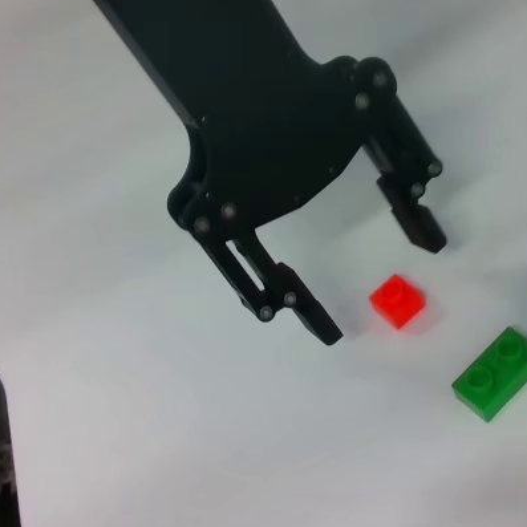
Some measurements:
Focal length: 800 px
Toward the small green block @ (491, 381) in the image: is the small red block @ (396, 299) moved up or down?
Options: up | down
down
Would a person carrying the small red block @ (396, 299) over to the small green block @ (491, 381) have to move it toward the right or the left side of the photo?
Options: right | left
right
